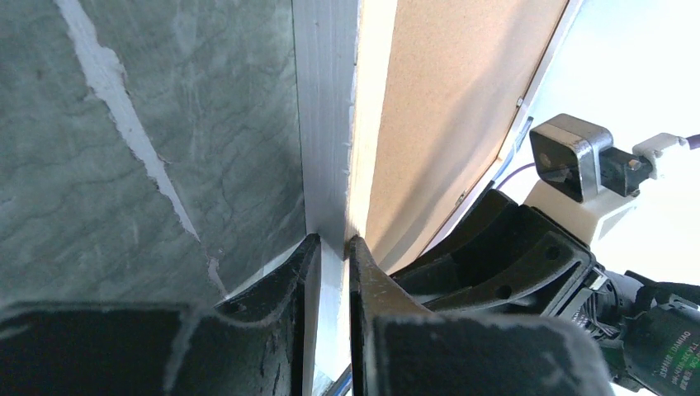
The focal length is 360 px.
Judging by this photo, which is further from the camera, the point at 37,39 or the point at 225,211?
the point at 225,211

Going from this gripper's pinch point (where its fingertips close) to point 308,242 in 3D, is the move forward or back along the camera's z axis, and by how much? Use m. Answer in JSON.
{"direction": "back", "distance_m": 0.020}

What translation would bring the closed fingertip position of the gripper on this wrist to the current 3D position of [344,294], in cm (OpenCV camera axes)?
(0.4, 2.8, 2.4)

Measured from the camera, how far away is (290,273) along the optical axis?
0.325ft

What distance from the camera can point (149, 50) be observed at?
64 mm

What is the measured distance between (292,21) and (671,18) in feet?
2.076

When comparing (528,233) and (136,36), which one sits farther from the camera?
(528,233)

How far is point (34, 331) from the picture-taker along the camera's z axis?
3.2 centimetres

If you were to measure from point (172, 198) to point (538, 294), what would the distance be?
188 mm

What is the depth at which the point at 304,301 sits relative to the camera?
8.8cm

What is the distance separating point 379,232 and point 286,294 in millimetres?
140

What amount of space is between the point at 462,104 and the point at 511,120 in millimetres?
211

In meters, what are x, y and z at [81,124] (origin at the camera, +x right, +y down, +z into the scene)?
(-0.046, -0.013, 0.061)

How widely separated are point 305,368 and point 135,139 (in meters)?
0.069

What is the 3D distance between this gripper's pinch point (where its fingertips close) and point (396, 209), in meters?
0.087

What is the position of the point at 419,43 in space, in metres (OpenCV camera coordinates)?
(0.028, -0.063, 0.141)

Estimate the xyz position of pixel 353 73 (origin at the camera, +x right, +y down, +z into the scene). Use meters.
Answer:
(0.001, -0.032, 0.089)

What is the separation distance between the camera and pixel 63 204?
0.066m

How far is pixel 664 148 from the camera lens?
0.598 ft

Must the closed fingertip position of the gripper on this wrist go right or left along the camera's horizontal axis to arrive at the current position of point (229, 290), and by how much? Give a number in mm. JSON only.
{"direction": "left", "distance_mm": 36}

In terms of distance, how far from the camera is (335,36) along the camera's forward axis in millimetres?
85

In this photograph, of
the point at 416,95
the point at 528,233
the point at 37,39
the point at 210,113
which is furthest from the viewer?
the point at 528,233

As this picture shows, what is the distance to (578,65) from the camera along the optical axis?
0.579m

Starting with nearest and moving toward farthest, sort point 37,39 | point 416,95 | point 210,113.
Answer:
point 37,39 → point 210,113 → point 416,95

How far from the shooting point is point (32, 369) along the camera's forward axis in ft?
0.100

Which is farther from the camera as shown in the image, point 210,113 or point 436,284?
point 436,284

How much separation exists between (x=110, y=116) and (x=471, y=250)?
0.704 ft
